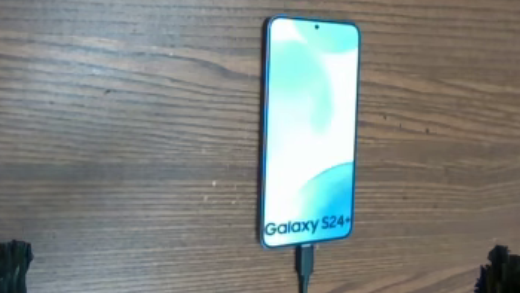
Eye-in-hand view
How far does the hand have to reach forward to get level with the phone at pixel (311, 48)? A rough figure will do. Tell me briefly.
25 cm forward.

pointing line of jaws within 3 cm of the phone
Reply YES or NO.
NO

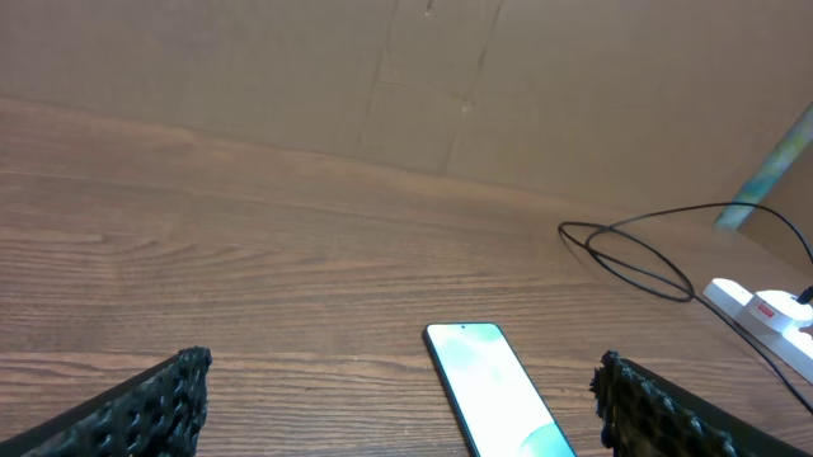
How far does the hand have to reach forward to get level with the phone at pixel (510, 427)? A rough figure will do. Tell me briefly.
13 cm forward.

